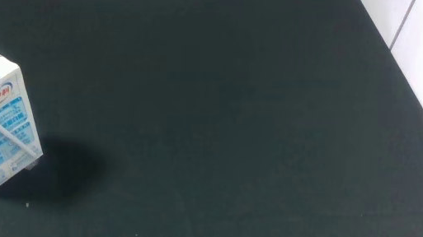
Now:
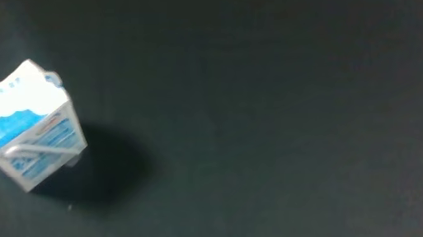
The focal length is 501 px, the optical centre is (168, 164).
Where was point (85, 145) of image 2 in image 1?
[41, 151]
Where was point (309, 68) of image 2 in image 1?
[240, 85]
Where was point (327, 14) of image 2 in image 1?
[248, 49]
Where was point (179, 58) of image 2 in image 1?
[124, 86]
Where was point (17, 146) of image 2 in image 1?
out of view
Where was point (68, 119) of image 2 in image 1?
[20, 99]
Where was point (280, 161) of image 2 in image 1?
[227, 152]
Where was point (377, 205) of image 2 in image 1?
[322, 177]
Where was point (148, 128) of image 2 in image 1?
[101, 137]
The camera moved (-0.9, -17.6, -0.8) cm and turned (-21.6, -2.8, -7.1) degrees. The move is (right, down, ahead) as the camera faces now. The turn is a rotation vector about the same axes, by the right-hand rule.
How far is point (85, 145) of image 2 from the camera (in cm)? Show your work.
Same point in image 1: (41, 151)
Lens distortion: small
With the camera's turn undone = (41, 151) rotated by (21.6, 2.8, 7.1) degrees = (72, -64)
Disparity in y = -64 - 145 = -209 px
Pixels from centre = -64 - 164 = -228 px
Depth = (focal length * move down - pixels from centre * move ahead) / disparity = (501 * (-17.6) - (-228) * (-0.8)) / (-209) = (-8817.6 - 182.4) / (-209) = -9000 / (-209) = 43.1 cm
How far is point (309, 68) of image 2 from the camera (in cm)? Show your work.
Same point in image 1: (240, 85)
Lens distortion: small
With the camera's turn undone = (240, 85) rotated by (21.6, 2.8, 7.1) degrees = (301, -120)
Disparity in y = -120 - 68 = -188 px
Pixels from centre = -120 - 164 = -284 px
Depth = (focal length * move down - pixels from centre * move ahead) / disparity = (501 * (-17.6) - (-284) * (-0.8)) / (-188) = (-8817.6 - 227.2) / (-188) = -9044.8 / (-188) = 48.1 cm
